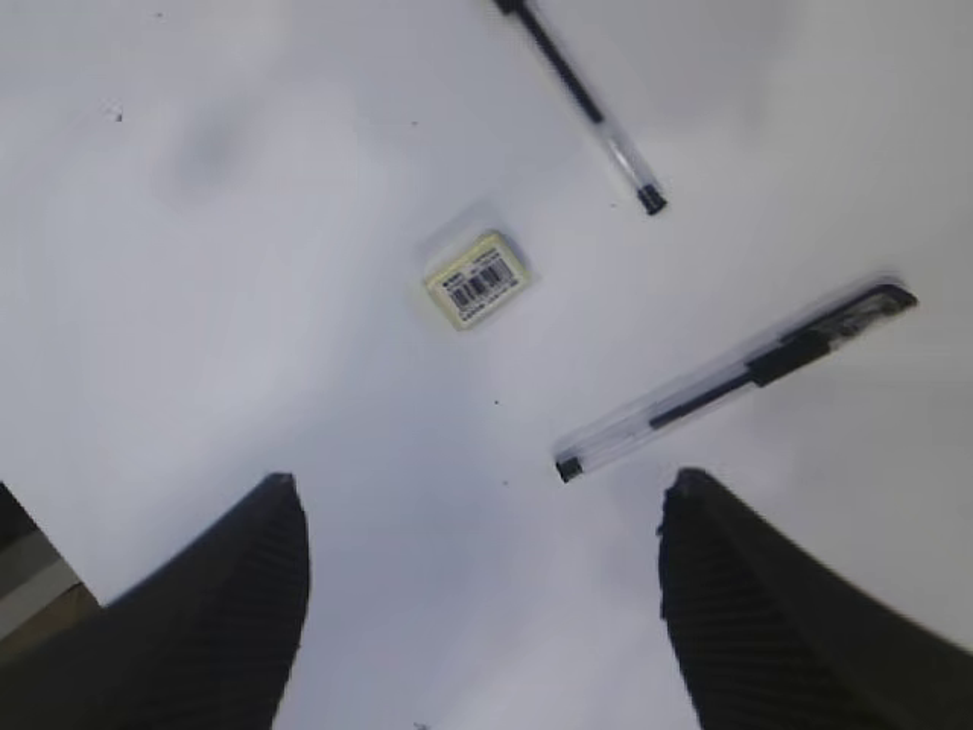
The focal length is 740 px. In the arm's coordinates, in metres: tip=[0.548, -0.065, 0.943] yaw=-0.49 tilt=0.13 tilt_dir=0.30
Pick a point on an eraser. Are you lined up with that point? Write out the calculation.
Eraser: pixel (479, 279)
Going straight down, the gripper lands at: (435, 276)
Offset right in the picture ≈ 0.015 m
Offset up in the picture ≈ -0.001 m
Picture right, in the arm's axes = (cos(yaw), sin(yaw)) = (cos(-0.49), sin(-0.49)) = (0.882, -0.471)
Picture up, in the arm's axes = (-sin(yaw), cos(yaw)) = (0.471, 0.882)
Move = offset right × picture right + offset up × picture up = 0.015 × (0.882, -0.471) + (-0.001) × (0.471, 0.882) = (0.013, -0.008) m
New position = tip + move = (0.548, -0.065) + (0.013, -0.008) = (0.561, -0.073) m
Distance to move = √(0.013² + (-0.008)²) = 0.015 m
Lined up (within 0.02 m)? 0.015 < 0.02, so yes
